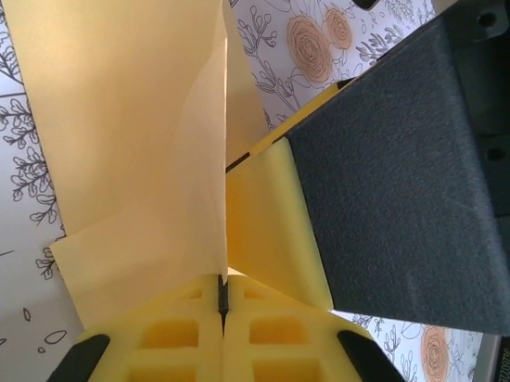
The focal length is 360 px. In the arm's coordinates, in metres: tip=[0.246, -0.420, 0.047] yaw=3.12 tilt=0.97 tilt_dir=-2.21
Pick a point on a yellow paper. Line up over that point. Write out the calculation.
Yellow paper: at (115, 20)
Spot straight below the gripper: (223, 292)
Gap right in the image ~ -0.026 m
Gap up in the image ~ 0.084 m
Image right, in the arm's axes = (cos(yaw), sin(yaw)) = (cos(3.12), sin(3.12)) = (-1.000, 0.022)
Image up, in the arm's axes = (-sin(yaw), cos(yaw)) = (-0.022, -1.000)
Move = gap right * image right + gap up * image up = -0.026 * (-1.000, 0.022) + 0.084 * (-0.022, -1.000) = (0.024, -0.085) m
New position = tip + move = (0.246, -0.420) + (0.024, -0.085) = (0.270, -0.505) m
Length of the move = sqrt(0.024**2 + (-0.085)**2) = 0.088 m
Lined up before moving (within 0.02 m)? 0.088 >= 0.02, so no
